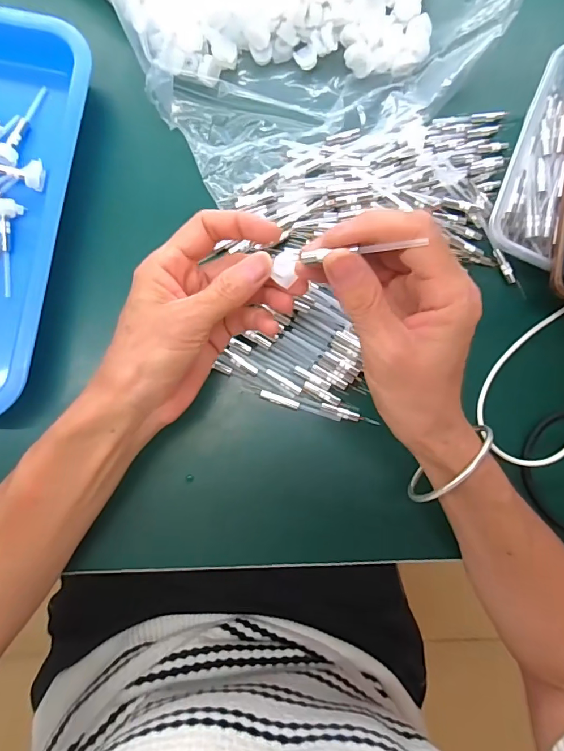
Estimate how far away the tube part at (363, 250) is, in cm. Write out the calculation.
Opposite edges: (297, 259), (427, 238)
Real size ~ 6.1 cm
Apparent size = sqrt((427 - 297)**2 + (259 - 238)**2) = 132 px
Focal length ~ 450 px
Depth = focal length * real size / apparent size = 450 * 6.1 / 132 = 20.8 cm
